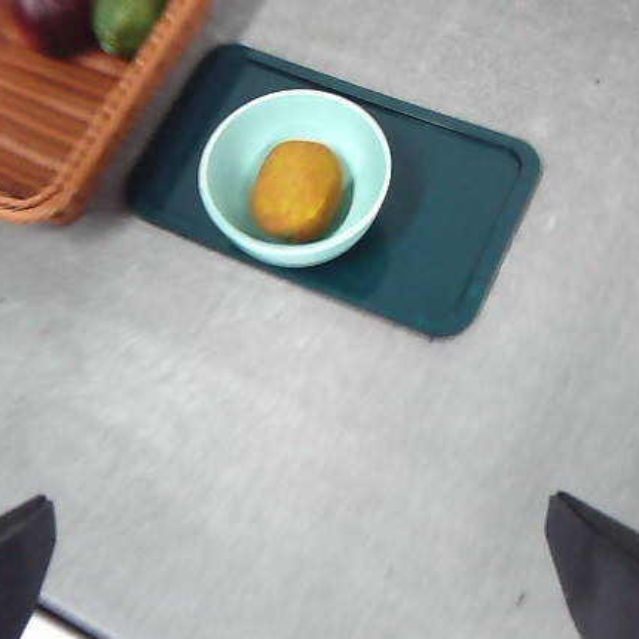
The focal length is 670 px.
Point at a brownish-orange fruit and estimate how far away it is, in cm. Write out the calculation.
Position in the image: (296, 192)
Edge pixels: (257, 178), (340, 203)
Span in the image = sqrt((340 - 257)^2 + (203 - 178)^2) = 87 px
Real span ≈ 5.6 cm
Distance = focal length * real span / span in the image = 670 * 5.6 / 87 = 43.1 cm
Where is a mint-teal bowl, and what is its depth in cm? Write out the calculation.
Position in the image: (306, 115)
Edge pixels: (231, 240), (361, 110)
Span in the image = sqrt((361 - 231)^2 + (240 - 110)^2) = 184 px
Real span ≈ 12.2 cm
Distance = focal length * real span / span in the image = 670 * 12.2 / 184 = 44.4 cm
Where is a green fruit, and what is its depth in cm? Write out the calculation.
Position in the image: (125, 23)
Edge pixels: (94, 28), (152, 28)
Span in the image = 152 - 94 = 58 px
Real span ≈ 4.1 cm
Distance = focal length * real span / span in the image = 670 * 4.1 / 58 = 47.4 cm
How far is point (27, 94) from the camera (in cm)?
51.7
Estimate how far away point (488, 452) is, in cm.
41.0
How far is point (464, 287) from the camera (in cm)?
44.3
